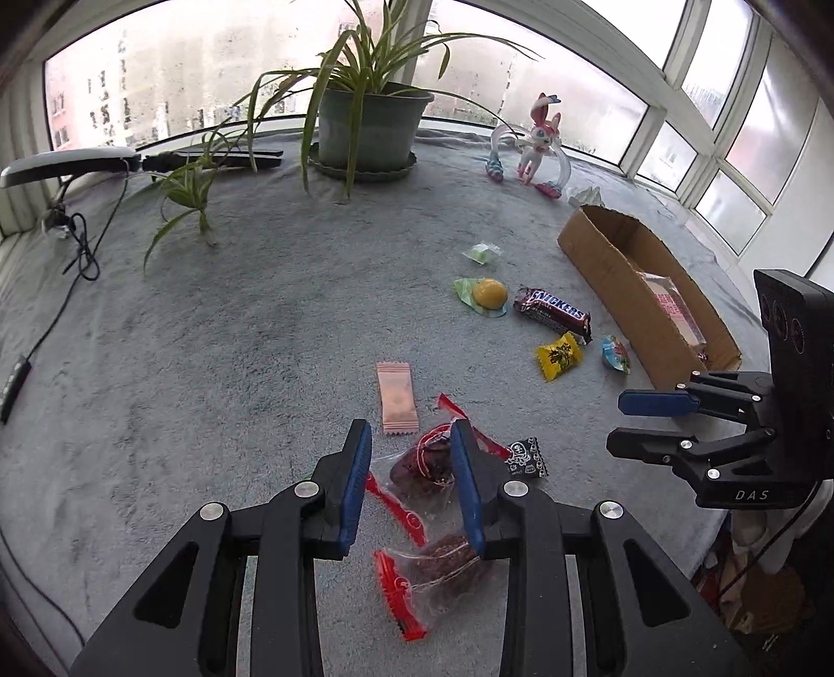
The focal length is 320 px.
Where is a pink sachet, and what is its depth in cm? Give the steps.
Position in the image: (395, 374)
Edges: (381, 399), (413, 396)
Size in pixels = sqrt((413 - 381)^2 + (399 - 396)^2) = 32 px
Real size: about 2.0 cm
Distance = focal length * real size / size in pixels = 320 * 2.0 / 32 = 20.0 cm
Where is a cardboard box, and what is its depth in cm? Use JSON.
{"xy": [609, 245], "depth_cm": 27.7}
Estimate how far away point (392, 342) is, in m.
0.227
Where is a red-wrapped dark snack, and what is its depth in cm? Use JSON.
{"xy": [424, 584], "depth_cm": 12.1}
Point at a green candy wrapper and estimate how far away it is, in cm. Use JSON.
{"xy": [464, 285], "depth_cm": 26.9}
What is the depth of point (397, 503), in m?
0.160
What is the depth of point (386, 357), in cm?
21.9
